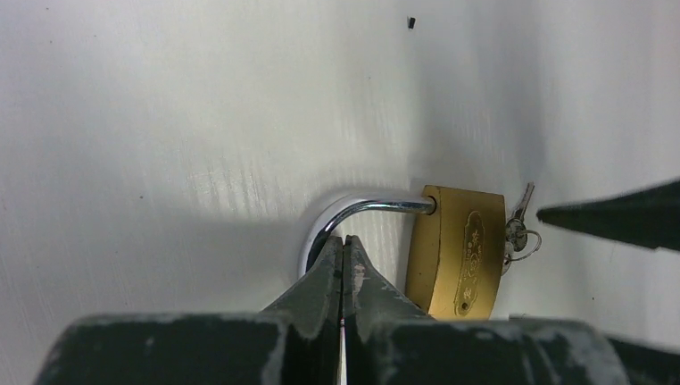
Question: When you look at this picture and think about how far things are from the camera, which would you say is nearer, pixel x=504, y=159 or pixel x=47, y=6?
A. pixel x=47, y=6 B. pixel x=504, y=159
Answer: A

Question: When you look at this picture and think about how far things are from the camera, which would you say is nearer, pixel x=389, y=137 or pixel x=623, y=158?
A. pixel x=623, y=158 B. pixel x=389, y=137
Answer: B

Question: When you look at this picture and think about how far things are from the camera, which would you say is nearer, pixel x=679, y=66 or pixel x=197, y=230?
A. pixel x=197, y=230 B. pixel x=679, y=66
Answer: A

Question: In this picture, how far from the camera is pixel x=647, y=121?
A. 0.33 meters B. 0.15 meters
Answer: A

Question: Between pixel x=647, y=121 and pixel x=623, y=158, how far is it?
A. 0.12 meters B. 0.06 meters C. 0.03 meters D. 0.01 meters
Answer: B

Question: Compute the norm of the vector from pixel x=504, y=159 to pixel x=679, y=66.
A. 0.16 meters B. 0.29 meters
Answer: B

